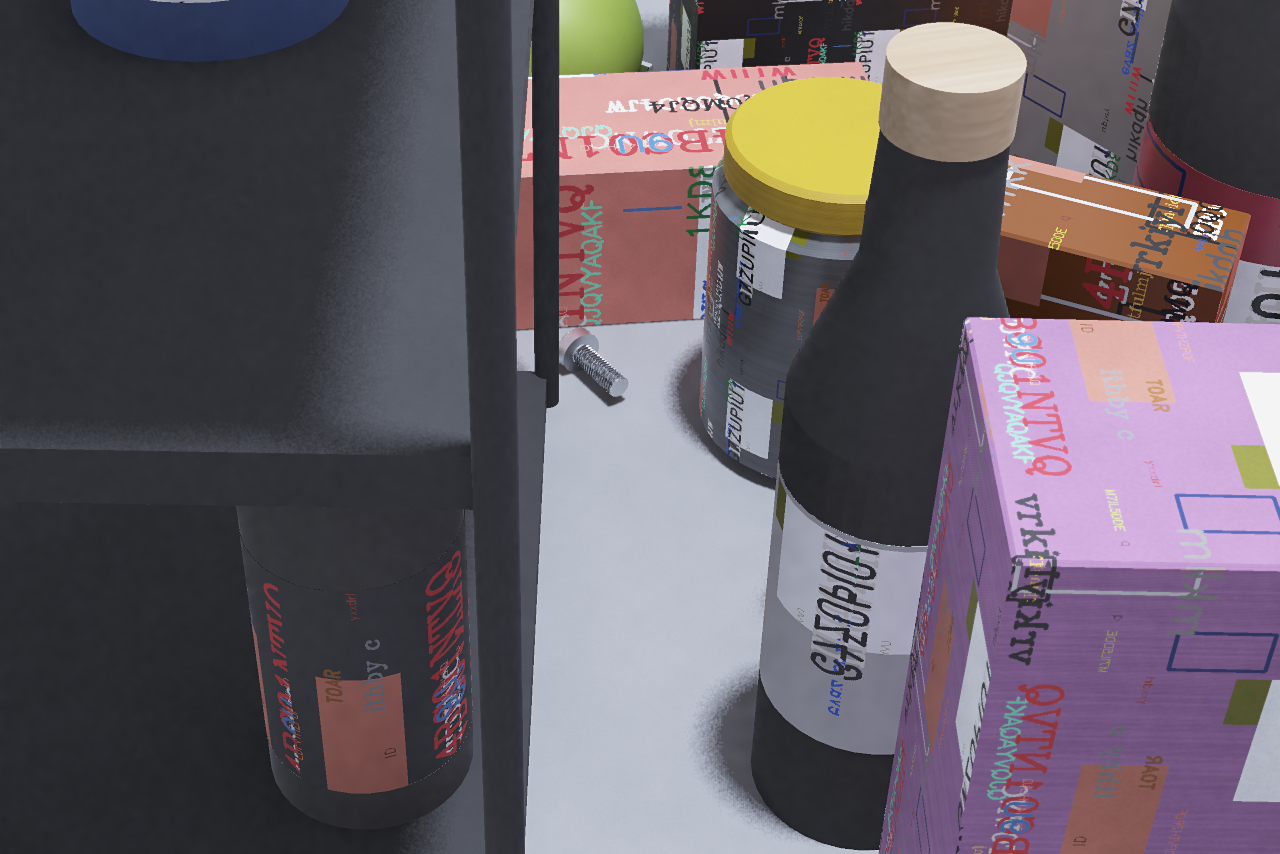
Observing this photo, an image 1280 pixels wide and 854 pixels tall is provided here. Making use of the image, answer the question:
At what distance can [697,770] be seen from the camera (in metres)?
0.586

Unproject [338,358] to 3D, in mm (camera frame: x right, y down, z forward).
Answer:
(-57, -13, 386)

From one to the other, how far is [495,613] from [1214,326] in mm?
149

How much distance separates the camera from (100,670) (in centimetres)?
59.2

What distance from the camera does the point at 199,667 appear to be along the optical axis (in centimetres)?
59.4

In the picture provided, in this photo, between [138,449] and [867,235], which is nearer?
[138,449]

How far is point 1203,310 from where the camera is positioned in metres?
0.501

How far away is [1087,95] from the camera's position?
0.689 metres

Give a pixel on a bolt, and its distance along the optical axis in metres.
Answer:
[589, 360], 0.713 metres

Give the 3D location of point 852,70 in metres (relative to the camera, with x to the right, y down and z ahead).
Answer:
(0.079, -0.132, 0.758)

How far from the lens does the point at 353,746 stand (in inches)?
20.82

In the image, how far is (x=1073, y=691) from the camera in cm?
36.5

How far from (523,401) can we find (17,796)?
21.6 centimetres

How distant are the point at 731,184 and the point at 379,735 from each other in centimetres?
20.7

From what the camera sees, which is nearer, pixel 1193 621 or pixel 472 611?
pixel 1193 621

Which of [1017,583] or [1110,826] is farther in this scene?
[1110,826]

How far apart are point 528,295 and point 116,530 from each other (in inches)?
6.85

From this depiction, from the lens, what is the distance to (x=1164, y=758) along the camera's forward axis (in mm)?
377
